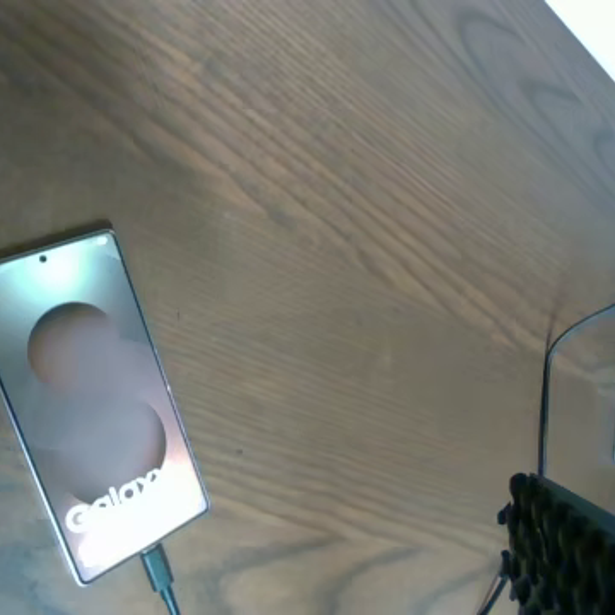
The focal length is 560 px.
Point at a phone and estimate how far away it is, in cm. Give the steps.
Position in the image: (50, 298)
Edges: (33, 249), (146, 548)
Apparent span = sqrt((146 - 33)^2 + (548 - 249)^2) = 320 px
Physical span ≈ 16.2 cm
Depth = focal length * physical span / apparent span = 560 * 16.2 / 320 = 28.4 cm
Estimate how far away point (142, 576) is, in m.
0.296
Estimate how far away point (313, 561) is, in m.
0.360
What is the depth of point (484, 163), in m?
0.482
